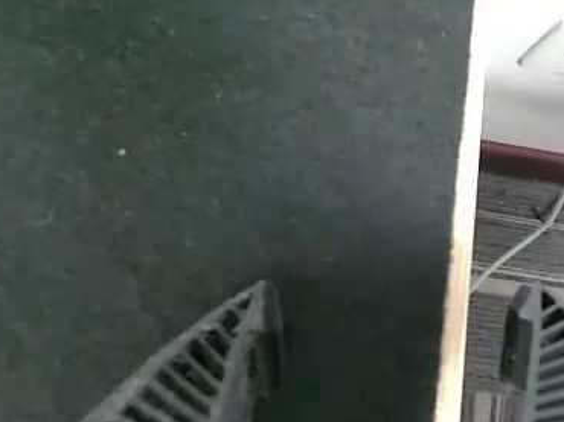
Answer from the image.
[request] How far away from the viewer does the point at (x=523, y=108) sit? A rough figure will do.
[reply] approx. 1.08 metres
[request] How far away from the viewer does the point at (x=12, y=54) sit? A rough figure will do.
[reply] approx. 0.15 metres
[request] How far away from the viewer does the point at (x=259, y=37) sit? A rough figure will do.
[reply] approx. 0.16 metres
